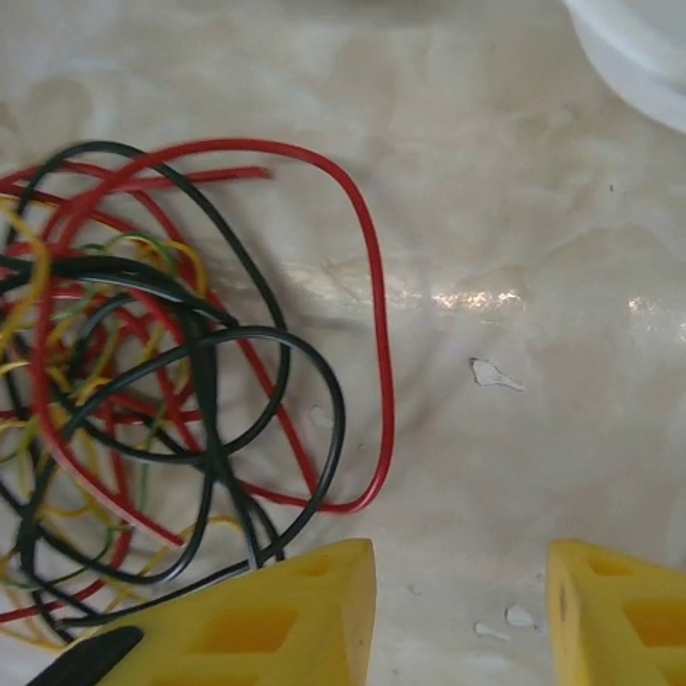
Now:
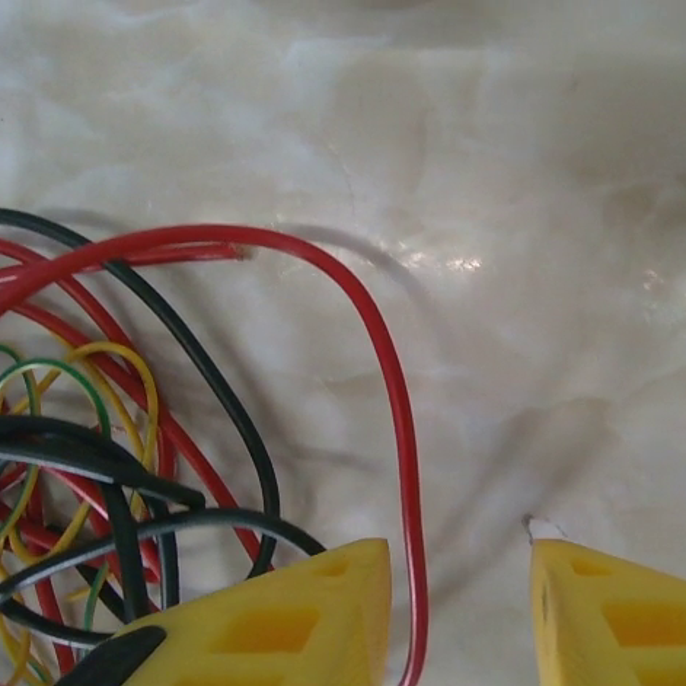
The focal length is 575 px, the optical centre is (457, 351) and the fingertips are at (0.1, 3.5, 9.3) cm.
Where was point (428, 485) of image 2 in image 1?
[399, 341]
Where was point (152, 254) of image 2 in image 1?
[206, 174]
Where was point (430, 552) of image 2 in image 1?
[401, 396]
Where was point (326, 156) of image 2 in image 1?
[328, 105]
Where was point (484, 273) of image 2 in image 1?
[436, 179]
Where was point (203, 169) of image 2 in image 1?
[242, 117]
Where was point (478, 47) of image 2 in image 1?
[427, 27]
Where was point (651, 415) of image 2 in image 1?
[556, 276]
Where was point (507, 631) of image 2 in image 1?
[462, 453]
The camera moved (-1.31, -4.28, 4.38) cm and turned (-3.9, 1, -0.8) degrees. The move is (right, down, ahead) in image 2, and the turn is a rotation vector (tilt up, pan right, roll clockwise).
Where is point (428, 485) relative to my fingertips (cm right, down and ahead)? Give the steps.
Same point in image 1: (399, 341)
Lens distortion: small
Corrected for the turn = (399, 341) rotated by (3.9, -1, 0.8) degrees = (389, 301)
Parallax in y = 301 − 485 = -184 px
Pixels from centre = 301 − 351 = -50 px
Depth = (focal length × move down − pixels from centre × move ahead) ÷ parallax = (575 × (-4.28) − (-50) × 4.38) ÷ (-184) = (-2461 − (-219)) ÷ (-184) = -2242 ÷ (-184) = 12.2 cm
Right of the camera = (x − centre x) × depth ÷ focal length = (428 − 457) × 12.2 ÷ 575 = -0.6 cm
Down from the camera = (y − centre y) × depth ÷ focal length = (485 − 351) × 12.2 ÷ 575 = 2.8 cm
From the fingertips = (right, down, depth) − fingertips = (-0.6, 2.8, 12.2) − (0.1, 3.5, 9.3) = (-0.7, -0.7, 2.9) cm
Between the fingers? no
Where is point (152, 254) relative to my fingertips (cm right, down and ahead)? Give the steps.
Same point in image 1: (206, 174)
Lens distortion: small
Corrected for the turn = (206, 174) rotated by (3.9, -1, 0.8) degrees = (191, 125)
Parallax in y = 125 − 254 = -129 px
Pixels from centre = 125 − 351 = -226 px
Depth = (focal length × move down − pixels from centre × move ahead) ÷ parallax = (575 × (-4.28) − (-226) × 4.38) ÷ (-129) = (-2461 − (-989.88)) ÷ (-129) = -1471.12 ÷ (-129) = 11.4 cm
Right of the camera = (x − centre x) × depth ÷ focal length = (152 − 457) × 11.4 ÷ 575 = -6.0 cm
Down from the camera = (y − centre y) × depth ÷ focal length = (254 − 351) × 11.4 ÷ 575 = -1.9 cm
From the fingertips = (right, down, depth) − fingertips = (-6.0, -1.9, 11.4) − (0.1, 3.5, 9.3) = (-6.1, -5.4, 2.1) cm
Between the fingers? no
